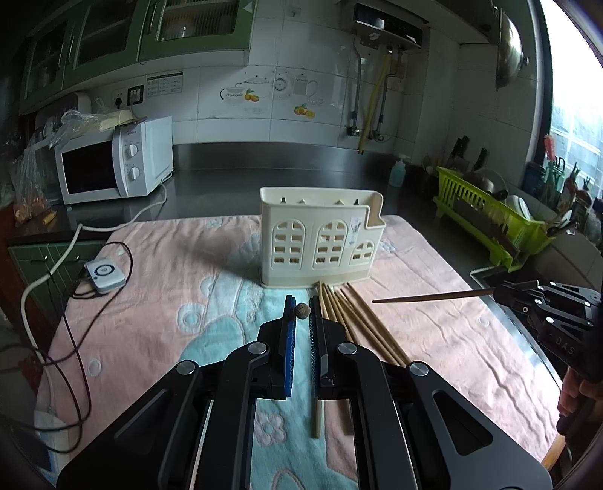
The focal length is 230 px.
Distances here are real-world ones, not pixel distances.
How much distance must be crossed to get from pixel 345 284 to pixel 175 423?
0.366 metres

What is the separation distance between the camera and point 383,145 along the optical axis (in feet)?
3.557

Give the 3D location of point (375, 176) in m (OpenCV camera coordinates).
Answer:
(0.370, -0.350, 1.132)

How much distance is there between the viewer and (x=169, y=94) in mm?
724

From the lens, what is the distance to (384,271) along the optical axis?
1.406 ft

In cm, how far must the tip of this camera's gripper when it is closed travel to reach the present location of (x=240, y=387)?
8.2

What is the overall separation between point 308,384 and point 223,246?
308 millimetres

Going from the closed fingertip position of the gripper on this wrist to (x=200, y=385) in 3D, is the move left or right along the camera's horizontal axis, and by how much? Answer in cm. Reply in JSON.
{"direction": "left", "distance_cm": 3.0}

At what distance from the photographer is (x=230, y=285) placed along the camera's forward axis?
35.4 centimetres

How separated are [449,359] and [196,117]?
3.731ft

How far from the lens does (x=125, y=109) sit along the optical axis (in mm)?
678

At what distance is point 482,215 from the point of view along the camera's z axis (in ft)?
1.827

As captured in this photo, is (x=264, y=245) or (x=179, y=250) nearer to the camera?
(x=264, y=245)

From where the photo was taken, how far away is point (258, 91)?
833mm

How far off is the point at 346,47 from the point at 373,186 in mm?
690

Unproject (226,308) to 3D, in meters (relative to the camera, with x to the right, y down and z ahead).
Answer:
(-0.111, 0.092, 0.313)

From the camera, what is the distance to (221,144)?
91.2 centimetres

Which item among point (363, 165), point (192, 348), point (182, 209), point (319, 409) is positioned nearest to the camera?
point (319, 409)

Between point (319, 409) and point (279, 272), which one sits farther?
point (279, 272)

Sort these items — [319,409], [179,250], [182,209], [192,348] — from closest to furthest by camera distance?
[319,409]
[192,348]
[179,250]
[182,209]

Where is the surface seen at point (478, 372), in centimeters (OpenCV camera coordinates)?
(26.3, 19.4, 23.4)

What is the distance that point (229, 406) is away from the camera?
0.043 meters

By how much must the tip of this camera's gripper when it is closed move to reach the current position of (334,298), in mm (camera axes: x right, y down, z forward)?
(47, 49, 218)

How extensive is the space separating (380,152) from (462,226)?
625mm

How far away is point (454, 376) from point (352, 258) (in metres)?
0.249

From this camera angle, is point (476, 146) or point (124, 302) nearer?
point (124, 302)

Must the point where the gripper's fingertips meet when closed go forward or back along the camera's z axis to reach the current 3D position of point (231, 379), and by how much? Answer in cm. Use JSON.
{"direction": "back", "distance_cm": 7.8}
